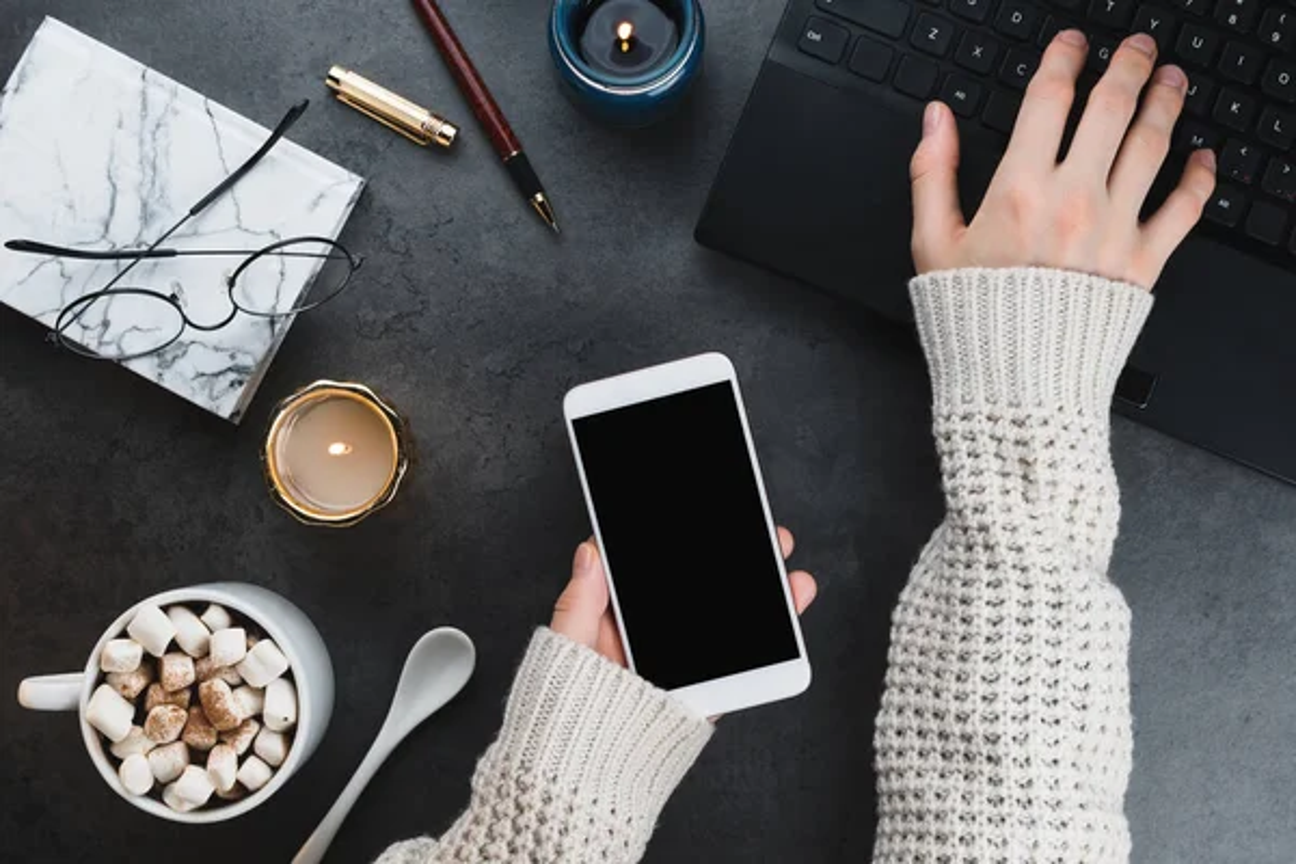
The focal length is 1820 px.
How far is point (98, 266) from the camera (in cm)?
74.4
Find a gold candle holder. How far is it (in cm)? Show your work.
Position in the image: (335, 454)
Endpoints: (275, 497), (396, 411)
Size in pixels = sqrt((396 - 275)**2 + (497 - 411)**2) = 148 px
Real size ~ 6.0 cm
Depth = focal length * real size / size in pixels = 1820 * 6.0 / 148 = 73.8 cm
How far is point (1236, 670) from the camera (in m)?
0.757
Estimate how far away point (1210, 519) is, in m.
0.756
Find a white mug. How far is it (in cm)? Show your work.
Position in the image: (275, 629)
Endpoints: (24, 707), (331, 666)
Size in pixels = sqrt((331 - 24)**2 + (707 - 666)**2) = 310 px
Real size ~ 11.8 cm
Depth = focal length * real size / size in pixels = 1820 * 11.8 / 310 = 69.3 cm
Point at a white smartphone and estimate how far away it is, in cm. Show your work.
Position in the image: (690, 532)
Endpoints: (638, 372), (737, 709)
Size in pixels = sqrt((737 - 638)**2 + (709 - 372)**2) = 351 px
Real size ~ 13.9 cm
Depth = focal length * real size / size in pixels = 1820 * 13.9 / 351 = 72.1 cm
